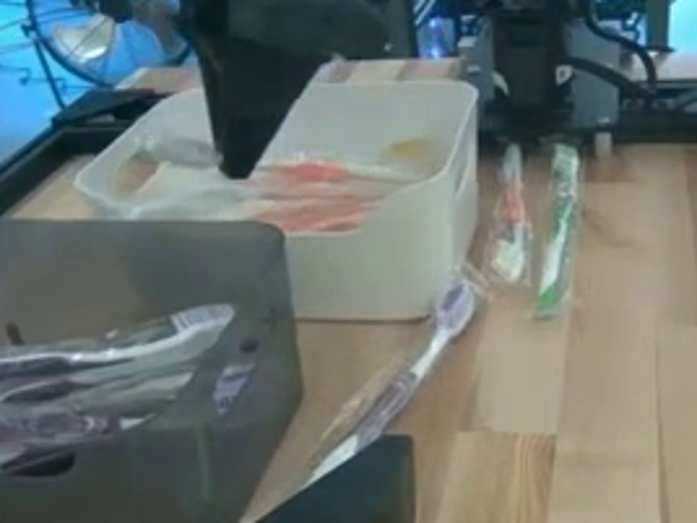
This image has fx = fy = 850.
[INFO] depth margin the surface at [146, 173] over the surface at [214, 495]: 0.20 metres.
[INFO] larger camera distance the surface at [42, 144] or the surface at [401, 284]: The surface at [42, 144].
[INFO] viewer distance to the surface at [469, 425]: 0.37 metres.
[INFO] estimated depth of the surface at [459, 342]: 0.42 metres.
